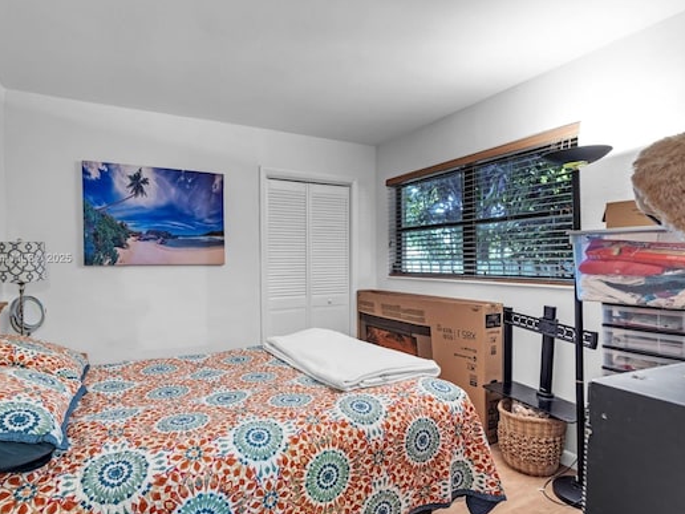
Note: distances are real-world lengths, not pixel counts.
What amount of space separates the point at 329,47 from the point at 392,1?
0.49 m

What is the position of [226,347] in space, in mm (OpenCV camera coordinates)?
(-1014, 784, 3491)

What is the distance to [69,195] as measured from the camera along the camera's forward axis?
9.50 feet

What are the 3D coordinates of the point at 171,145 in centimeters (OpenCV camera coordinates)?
(-139, -91, 326)

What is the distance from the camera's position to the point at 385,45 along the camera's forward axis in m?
2.26

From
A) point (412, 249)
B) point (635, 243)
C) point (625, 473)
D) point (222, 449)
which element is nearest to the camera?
point (625, 473)

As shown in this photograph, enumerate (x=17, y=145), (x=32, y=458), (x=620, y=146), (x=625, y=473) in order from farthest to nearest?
(x=17, y=145) → (x=620, y=146) → (x=32, y=458) → (x=625, y=473)

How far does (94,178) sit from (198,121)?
0.94 meters

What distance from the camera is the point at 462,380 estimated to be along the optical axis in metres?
2.95

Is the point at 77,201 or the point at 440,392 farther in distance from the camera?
the point at 77,201

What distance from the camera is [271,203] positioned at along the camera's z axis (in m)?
3.76

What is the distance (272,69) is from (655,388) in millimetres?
2467

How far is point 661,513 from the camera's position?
2.27 ft

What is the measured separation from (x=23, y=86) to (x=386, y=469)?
323 centimetres

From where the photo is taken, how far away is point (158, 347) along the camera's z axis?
318 cm

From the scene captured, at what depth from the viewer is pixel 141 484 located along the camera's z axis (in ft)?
3.81

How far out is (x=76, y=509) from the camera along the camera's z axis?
3.50ft

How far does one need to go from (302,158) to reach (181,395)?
2604 millimetres

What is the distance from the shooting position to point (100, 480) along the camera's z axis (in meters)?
1.14

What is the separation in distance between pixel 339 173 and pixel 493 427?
261 centimetres

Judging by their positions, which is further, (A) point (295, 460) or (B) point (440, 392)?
(B) point (440, 392)

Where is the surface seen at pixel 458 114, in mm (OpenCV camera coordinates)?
(927, -1141, 3316)

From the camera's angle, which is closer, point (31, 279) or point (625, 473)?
point (625, 473)
